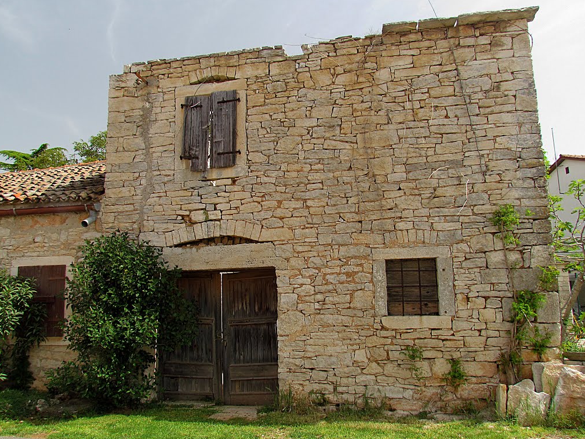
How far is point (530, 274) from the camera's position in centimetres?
584

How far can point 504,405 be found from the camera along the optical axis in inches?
211

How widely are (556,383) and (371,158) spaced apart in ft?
12.5

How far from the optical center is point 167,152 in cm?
709

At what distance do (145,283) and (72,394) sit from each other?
2351mm

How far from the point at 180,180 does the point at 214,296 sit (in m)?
1.98

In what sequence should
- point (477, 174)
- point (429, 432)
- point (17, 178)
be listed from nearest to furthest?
point (429, 432) < point (477, 174) < point (17, 178)

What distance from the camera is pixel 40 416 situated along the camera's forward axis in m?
5.99

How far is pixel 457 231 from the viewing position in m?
6.09

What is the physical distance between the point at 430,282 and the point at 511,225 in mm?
1357

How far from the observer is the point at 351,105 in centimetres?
664

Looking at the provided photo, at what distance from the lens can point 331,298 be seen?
20.5 feet

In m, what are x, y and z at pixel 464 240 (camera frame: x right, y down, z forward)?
(2.45, 0.31, 6.06)

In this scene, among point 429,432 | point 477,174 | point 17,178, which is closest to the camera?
point 429,432

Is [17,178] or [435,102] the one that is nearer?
[435,102]

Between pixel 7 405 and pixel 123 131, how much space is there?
14.8ft

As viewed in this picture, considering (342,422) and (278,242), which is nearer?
(342,422)

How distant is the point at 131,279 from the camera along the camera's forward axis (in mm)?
6208

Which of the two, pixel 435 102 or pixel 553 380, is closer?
pixel 553 380

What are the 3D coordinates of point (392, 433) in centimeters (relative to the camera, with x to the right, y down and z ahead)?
(119, 254, 505)

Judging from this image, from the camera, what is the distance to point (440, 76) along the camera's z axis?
21.2 ft

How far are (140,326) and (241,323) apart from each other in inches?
62.4

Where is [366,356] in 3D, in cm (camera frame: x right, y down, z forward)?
(105, 194, 603)
